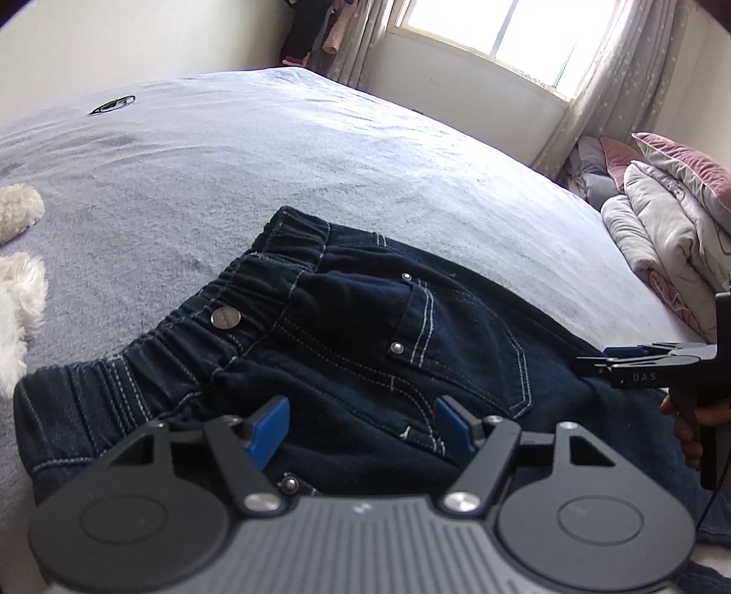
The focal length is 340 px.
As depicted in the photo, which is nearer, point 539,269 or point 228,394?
point 228,394

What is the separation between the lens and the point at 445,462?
0.15 metres

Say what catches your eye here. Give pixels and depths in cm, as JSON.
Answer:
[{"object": "bed", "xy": [283, 173], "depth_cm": 38.3}, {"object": "dark jeans", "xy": [375, 346], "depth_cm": 19.0}]

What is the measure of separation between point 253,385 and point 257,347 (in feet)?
0.08

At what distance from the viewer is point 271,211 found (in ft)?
1.01

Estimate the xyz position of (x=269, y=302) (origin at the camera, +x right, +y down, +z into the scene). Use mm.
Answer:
(-54, 2, 185)

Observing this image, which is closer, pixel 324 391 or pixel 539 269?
pixel 324 391

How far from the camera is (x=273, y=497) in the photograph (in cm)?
5.8

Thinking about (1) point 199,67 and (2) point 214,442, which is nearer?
(2) point 214,442

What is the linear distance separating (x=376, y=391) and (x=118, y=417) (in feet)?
0.42

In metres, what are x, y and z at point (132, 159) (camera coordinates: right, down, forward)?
(-0.281, -0.173, 0.320)

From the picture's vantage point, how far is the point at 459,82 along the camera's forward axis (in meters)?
1.91

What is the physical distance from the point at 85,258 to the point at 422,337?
0.25 metres

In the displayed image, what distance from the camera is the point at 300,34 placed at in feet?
5.61

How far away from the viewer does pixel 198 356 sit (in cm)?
15.0

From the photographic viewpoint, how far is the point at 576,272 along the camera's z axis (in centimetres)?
49.6

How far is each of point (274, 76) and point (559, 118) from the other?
1846 millimetres

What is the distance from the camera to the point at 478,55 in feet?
5.82
